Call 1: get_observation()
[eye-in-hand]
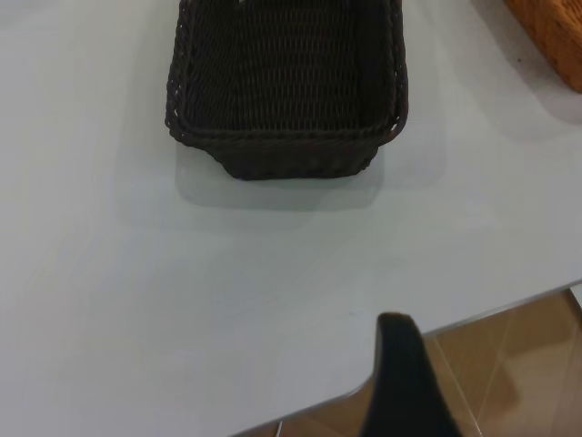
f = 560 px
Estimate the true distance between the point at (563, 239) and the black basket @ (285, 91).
30.1 cm
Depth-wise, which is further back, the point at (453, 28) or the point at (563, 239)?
The point at (453, 28)
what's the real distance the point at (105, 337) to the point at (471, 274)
32.3 cm
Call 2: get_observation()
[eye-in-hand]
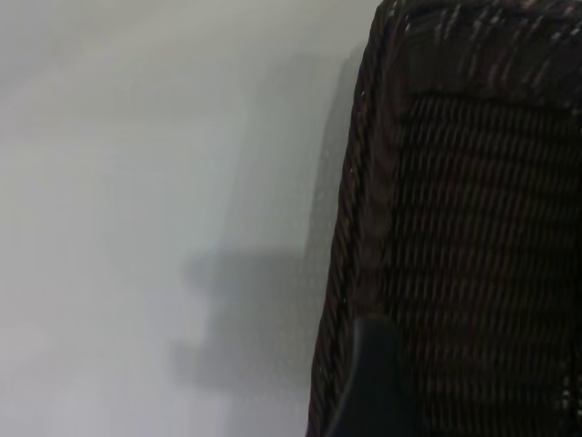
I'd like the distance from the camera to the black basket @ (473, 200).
38.2 cm
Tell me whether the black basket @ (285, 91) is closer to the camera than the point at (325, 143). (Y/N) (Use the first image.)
N
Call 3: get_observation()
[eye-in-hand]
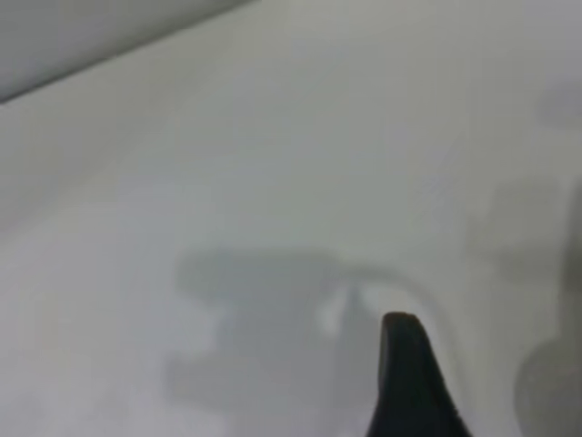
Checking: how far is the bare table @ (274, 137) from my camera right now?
36.9 cm
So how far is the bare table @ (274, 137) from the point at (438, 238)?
12.5 cm
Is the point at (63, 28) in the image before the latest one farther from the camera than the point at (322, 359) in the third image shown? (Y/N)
Y
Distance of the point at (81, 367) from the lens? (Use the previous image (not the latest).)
39.0 cm
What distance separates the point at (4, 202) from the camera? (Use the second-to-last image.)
41.1 cm
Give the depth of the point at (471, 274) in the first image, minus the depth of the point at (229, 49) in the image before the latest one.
6.5 cm
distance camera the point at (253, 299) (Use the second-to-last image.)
39.7 cm
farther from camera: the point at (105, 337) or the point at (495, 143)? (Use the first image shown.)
The point at (495, 143)
